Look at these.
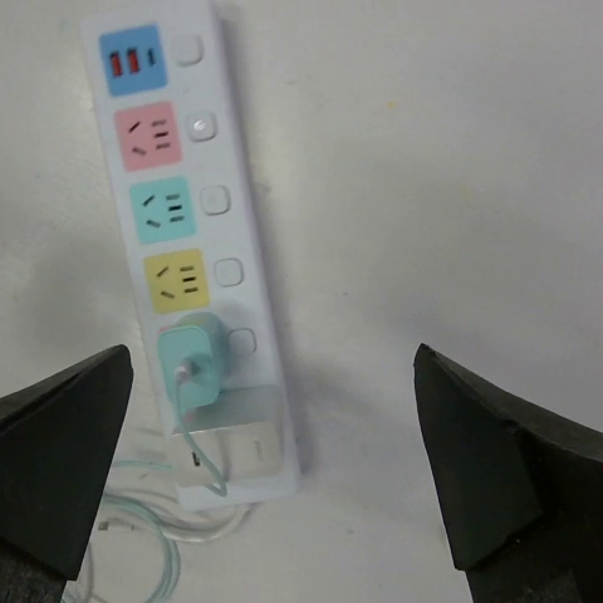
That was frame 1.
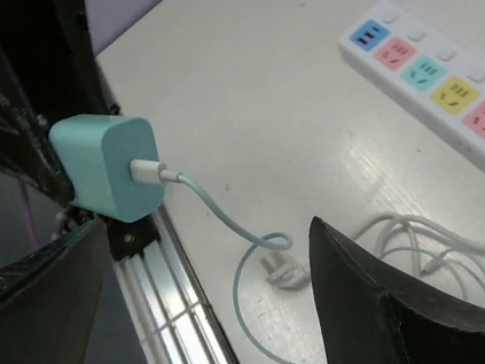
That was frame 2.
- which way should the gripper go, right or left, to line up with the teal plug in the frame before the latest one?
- left
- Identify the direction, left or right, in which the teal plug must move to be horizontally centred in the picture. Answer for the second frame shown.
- right
